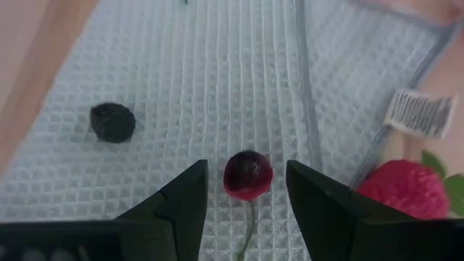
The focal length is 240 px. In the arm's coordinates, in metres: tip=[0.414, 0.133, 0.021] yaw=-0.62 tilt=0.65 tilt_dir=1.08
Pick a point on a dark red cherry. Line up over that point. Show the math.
Dark red cherry: at (248, 174)
Going straight down, the gripper lands at: (253, 170)
Offset right in the image ≈ -0.002 m
Offset up in the image ≈ -0.002 m
Image right, in the arm's axes = (cos(yaw), sin(yaw)) = (cos(-0.62), sin(-0.62)) = (0.814, -0.581)
Image up, in the arm's axes = (-sin(yaw), cos(yaw)) = (0.581, 0.814)
Move = offset right · image right + offset up · image up = -0.002 · (0.814, -0.581) + (-0.002) · (0.581, 0.814) = (-0.003, 0.000) m
New position = tip + move = (0.414, 0.133) + (-0.003, 0.000) = (0.411, 0.133) m
Length of the move = √((-0.003)² + 0.000²) = 0.003 m
Lined up to begin with (within 0.02 m)? 0.003 < 0.02, so yes
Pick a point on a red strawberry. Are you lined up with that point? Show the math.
Red strawberry: at (406, 190)
Going straight down, the gripper lands at: (253, 170)
Offset right in the image ≈ 0.066 m
Offset up in the image ≈ -0.010 m
Image right, in the arm's axes = (cos(yaw), sin(yaw)) = (cos(-0.62), sin(-0.62)) = (0.814, -0.581)
Image up, in the arm's axes = (-sin(yaw), cos(yaw)) = (0.581, 0.814)
Move = offset right · image right + offset up · image up = 0.066 · (0.814, -0.581) + (-0.010) · (0.581, 0.814) = (0.048, -0.046) m
New position = tip + move = (0.414, 0.133) + (0.048, -0.046) = (0.462, 0.087) m
Length of the move = √(0.048² + (-0.046)²) = 0.066 m
Lined up (within 0.02 m)? 0.066 ≥ 0.02, so no
